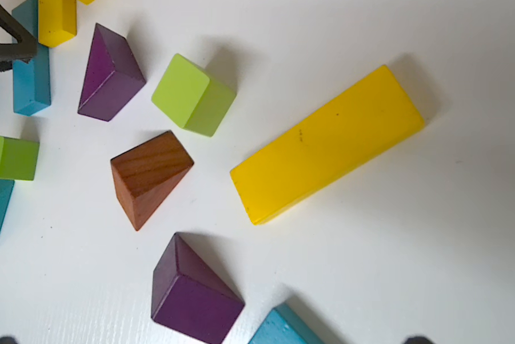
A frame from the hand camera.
A grasp on the yellow bar at x=367, y=117 requires a jaw opening of about 0.03 metres.
The longest side of the yellow bar at x=367, y=117 is approximately 0.09 metres.
